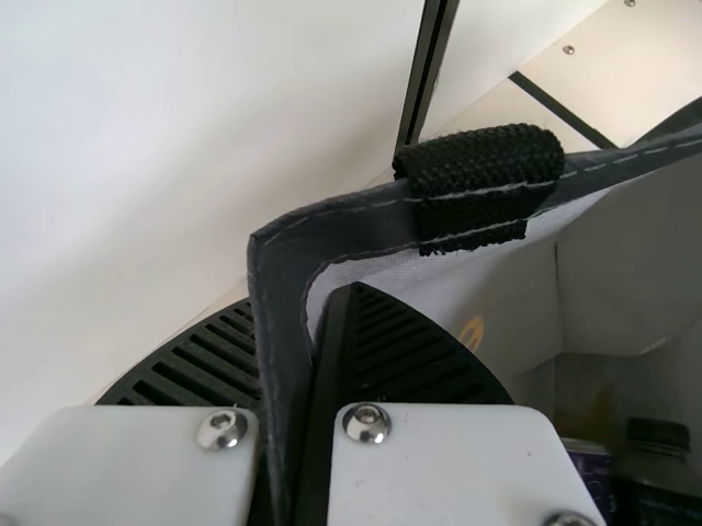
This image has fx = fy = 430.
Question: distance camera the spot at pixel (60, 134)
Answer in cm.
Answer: 17.9 cm.

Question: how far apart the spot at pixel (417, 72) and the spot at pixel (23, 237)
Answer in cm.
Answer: 28.7 cm.

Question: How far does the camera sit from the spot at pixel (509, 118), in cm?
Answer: 47.9 cm.

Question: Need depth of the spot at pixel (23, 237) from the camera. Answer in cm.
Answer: 20.4 cm.

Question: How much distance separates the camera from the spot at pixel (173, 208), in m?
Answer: 0.265 m.

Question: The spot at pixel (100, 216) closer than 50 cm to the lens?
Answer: Yep.

